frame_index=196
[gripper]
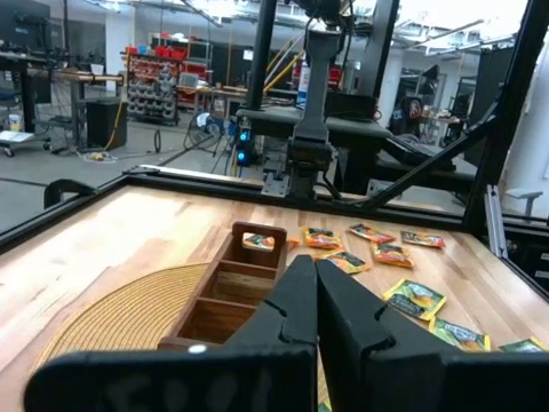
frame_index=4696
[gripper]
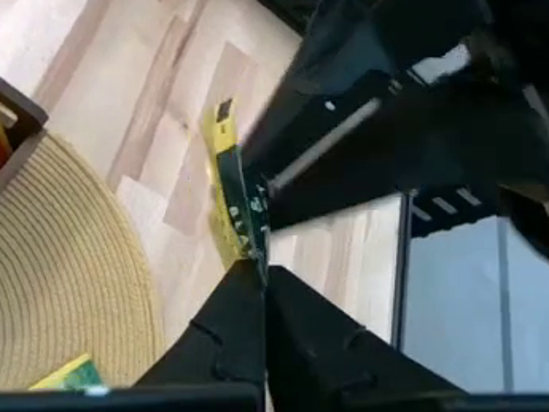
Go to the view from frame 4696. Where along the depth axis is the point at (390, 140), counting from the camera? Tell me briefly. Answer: 5.5 inches from the camera.
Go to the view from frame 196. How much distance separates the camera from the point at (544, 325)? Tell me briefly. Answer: 22.2 inches from the camera.
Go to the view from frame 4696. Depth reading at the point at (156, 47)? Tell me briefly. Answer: Looks like 17.8 inches.
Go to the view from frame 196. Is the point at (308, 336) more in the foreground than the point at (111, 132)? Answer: Yes.
